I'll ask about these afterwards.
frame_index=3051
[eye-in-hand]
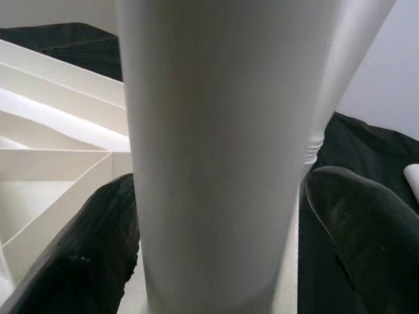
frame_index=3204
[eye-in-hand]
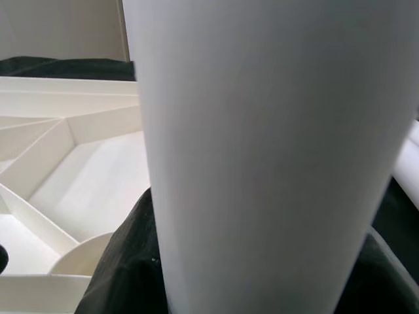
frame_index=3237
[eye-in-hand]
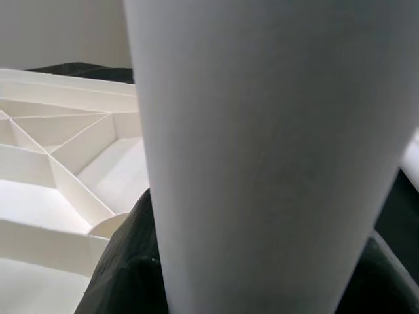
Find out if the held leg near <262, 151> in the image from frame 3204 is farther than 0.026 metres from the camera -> Yes
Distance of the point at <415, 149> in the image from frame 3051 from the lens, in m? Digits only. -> 0.433
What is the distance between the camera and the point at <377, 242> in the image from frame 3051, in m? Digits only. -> 0.065
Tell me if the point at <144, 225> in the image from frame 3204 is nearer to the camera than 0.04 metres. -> No
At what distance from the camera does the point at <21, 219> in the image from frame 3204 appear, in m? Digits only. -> 0.242
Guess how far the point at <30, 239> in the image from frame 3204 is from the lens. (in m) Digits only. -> 0.228
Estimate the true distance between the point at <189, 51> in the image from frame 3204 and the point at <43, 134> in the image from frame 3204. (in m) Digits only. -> 0.343
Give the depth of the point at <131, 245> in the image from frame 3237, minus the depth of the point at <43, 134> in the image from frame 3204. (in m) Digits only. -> -0.261
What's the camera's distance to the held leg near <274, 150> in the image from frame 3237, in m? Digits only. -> 0.044
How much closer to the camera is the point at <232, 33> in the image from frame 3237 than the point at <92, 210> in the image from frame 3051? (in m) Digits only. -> 0.030
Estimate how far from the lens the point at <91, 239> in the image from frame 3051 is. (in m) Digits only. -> 0.061
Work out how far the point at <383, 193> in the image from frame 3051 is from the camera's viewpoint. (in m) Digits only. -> 0.072
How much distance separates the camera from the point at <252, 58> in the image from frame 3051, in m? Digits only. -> 0.048
